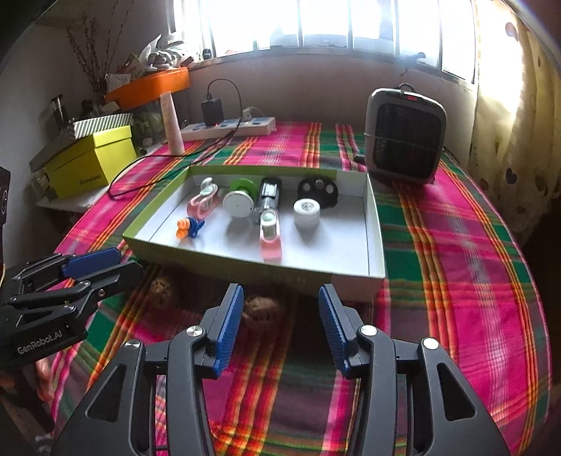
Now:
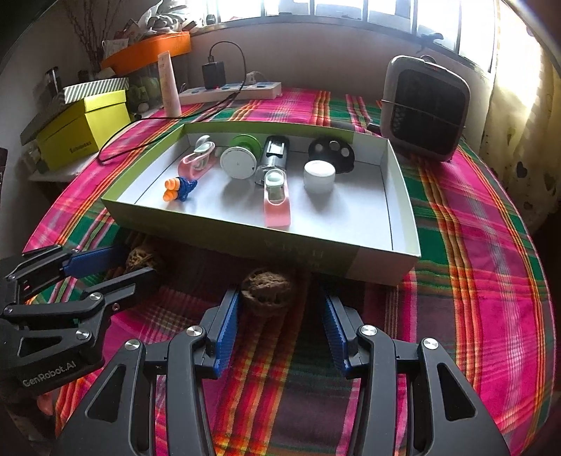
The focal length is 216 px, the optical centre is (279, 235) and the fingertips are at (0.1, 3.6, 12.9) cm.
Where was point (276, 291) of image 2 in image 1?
[267, 311]
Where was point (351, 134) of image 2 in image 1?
[334, 172]
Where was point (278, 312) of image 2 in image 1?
[270, 327]
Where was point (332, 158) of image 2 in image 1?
[318, 195]
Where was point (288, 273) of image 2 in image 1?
[278, 296]
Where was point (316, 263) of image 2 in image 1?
[301, 286]
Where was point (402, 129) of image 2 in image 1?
[383, 159]
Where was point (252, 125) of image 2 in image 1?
[249, 168]
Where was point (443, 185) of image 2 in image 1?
[422, 208]
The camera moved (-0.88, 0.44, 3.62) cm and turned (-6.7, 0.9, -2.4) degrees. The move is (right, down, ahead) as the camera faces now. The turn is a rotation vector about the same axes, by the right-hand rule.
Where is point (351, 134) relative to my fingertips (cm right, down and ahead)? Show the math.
Same point in image 1: (334, 172)
Lens distortion: too large to triangulate
Estimated depth ≈ 19.4 cm
Right of the camera ≈ 7.3 cm
Down from the camera ≈ -10.3 cm
From the fingertips = (right, down, depth) - fingertips = (7.3, -10.3, 19.4) - (0.1, 3.6, 12.9) = (7.2, -13.9, 6.5) cm
Between the fingers? no
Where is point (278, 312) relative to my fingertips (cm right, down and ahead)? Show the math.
Same point in image 1: (270, 327)
Lens distortion: too large to triangulate
Estimated depth ≈ 11.0 cm
Right of the camera ≈ 0.0 cm
Down from the camera ≈ 4.1 cm
From the fingertips = (right, down, depth) - fingertips = (0.0, 4.1, 11.0) - (0.1, 3.6, 12.9) = (-0.1, 0.5, -1.9) cm
Between the fingers? yes
